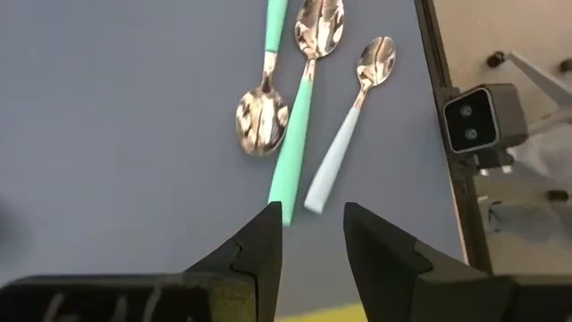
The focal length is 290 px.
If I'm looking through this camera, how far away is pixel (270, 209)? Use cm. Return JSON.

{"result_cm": 9.7}

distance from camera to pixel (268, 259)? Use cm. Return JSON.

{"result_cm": 6.9}

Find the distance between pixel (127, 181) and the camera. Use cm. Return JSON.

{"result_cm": 20.2}

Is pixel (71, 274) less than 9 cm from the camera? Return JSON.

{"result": false}

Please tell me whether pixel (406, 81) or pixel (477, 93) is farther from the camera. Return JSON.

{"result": "pixel (406, 81)"}

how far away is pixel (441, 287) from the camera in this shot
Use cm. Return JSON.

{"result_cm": 5.0}

